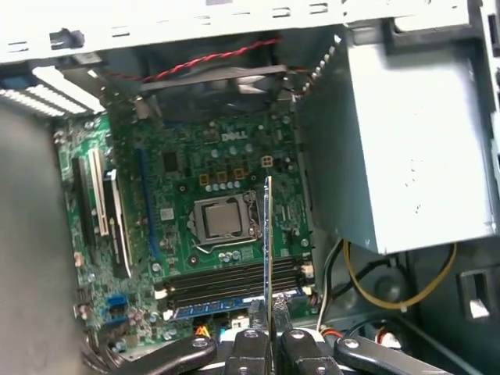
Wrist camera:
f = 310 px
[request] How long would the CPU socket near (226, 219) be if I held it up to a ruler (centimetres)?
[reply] Around 7.2 cm.
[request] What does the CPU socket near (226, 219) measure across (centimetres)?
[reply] Around 4.8 cm.
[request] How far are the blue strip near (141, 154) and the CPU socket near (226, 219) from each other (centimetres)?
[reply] Around 11.0 cm.
